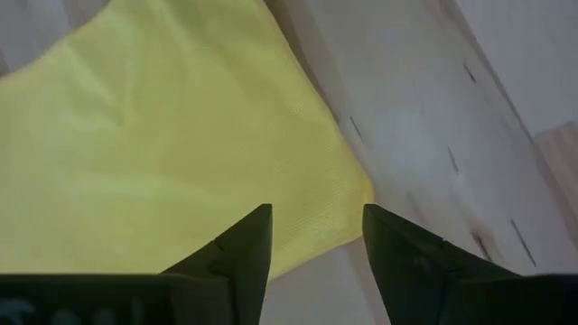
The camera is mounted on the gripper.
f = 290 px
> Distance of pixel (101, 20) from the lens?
approx. 11.0 in
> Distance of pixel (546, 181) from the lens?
approx. 6.8 in
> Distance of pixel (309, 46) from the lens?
approx. 8.7 in
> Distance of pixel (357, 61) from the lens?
approx. 8.2 in
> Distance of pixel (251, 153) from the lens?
approx. 8.8 in
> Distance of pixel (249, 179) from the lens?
approx. 8.8 in
